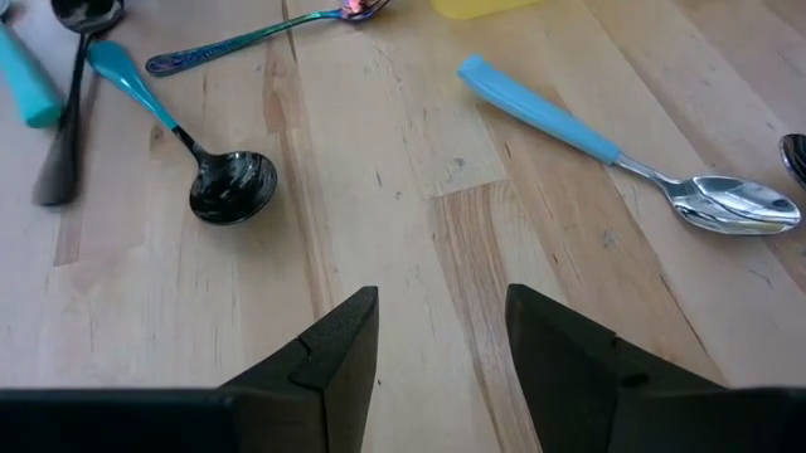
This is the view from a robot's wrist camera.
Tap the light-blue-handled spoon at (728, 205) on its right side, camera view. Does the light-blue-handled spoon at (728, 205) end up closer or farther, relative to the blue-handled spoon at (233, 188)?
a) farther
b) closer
b)
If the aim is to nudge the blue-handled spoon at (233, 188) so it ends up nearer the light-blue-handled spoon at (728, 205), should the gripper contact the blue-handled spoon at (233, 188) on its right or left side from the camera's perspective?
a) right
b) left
b)
